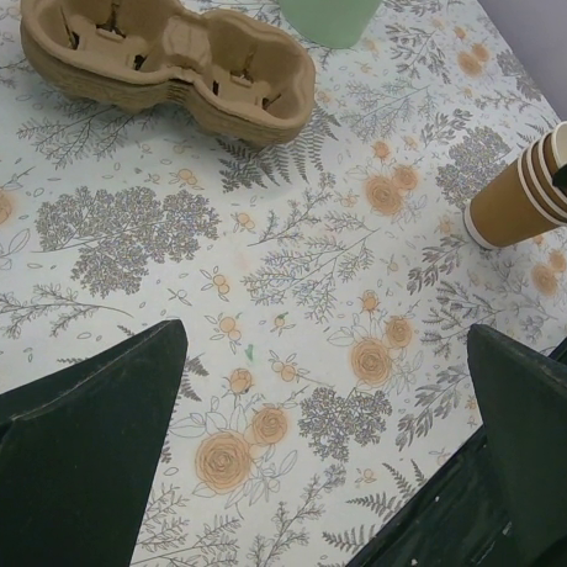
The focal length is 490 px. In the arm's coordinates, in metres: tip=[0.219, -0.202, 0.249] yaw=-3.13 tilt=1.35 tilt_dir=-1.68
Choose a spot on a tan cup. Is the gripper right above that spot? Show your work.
Tan cup: at (504, 215)
Spot straight below the gripper: (181, 427)
Offset right in the image ≈ 0.271 m
Offset up in the image ≈ 0.210 m
Image right, in the arm's axes = (cos(yaw), sin(yaw)) = (cos(-3.13), sin(-3.13)) = (-1.000, -0.012)
Image up, in the arm's axes = (-sin(yaw), cos(yaw)) = (0.012, -1.000)
Move = offset right · image right + offset up · image up = 0.271 · (-1.000, -0.012) + 0.210 · (0.012, -1.000) = (-0.268, -0.213) m
New position = tip + move = (0.219, -0.202) + (-0.268, -0.213) = (-0.049, -0.415) m
Length of the move = √((-0.268)² + (-0.213)²) = 0.342 m
Lined up (within 0.02 m)? 0.342 ≥ 0.02, so no
